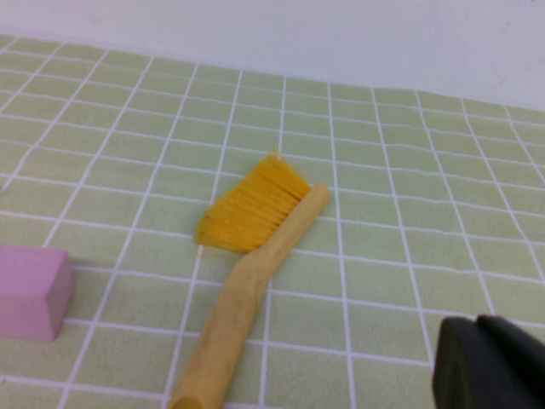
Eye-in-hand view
### What's the distance from my viewpoint to point (525,318)? A rough figure will do. Tell me briefly.
Roughly 0.35 m.

### distance from camera to point (415,241)? A rough figure will do. Tell me briefly.
About 0.39 m from the camera.

### In terms of depth, which comes first from the camera: the cube located at (30,290) or the brush located at (252,247)? Tell me briefly.
The cube is closer.

### what's the real distance the cube located at (30,290) to the brush located at (252,247)
A rough figure will do. Tell me briefly.
Around 0.14 m, point to point.

### Which is farther away in this picture, point (194,235) or point (505,137)? Tell me briefly.
Point (505,137) is more distant.

### So how far away from us is point (373,167) in this picture? A rough figure will do. Tell me briefly.
It's 0.46 m away.

